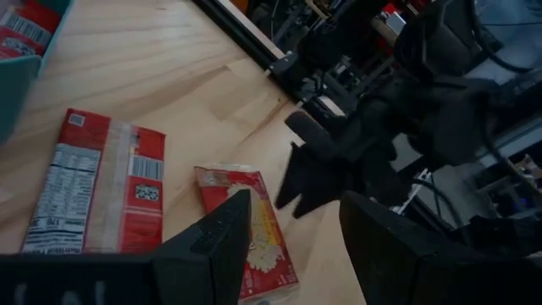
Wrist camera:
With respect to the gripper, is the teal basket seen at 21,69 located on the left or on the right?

left

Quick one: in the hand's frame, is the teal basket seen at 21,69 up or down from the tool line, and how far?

up by 48 mm

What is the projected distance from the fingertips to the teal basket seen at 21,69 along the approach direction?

about 88 mm

